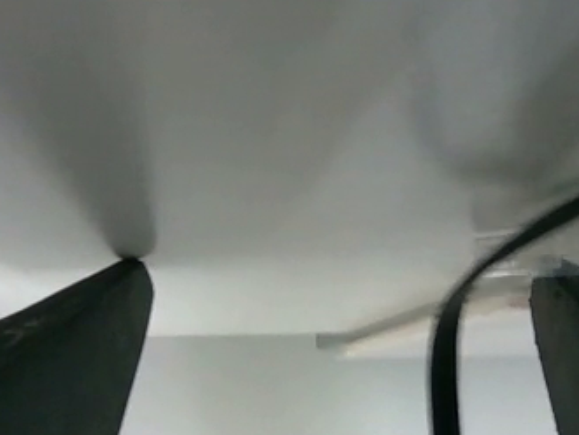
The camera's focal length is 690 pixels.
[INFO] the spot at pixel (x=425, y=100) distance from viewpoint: 0.070 m.
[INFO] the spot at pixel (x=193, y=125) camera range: 0.078 m.
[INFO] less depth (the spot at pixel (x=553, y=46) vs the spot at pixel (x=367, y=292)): The spot at pixel (x=553, y=46).
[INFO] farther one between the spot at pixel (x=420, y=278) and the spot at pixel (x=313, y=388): The spot at pixel (x=313, y=388).
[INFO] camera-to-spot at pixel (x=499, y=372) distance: 0.435 m.
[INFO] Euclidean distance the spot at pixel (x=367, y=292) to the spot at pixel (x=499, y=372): 0.262 m.
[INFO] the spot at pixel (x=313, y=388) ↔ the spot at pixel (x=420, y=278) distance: 0.253 m.
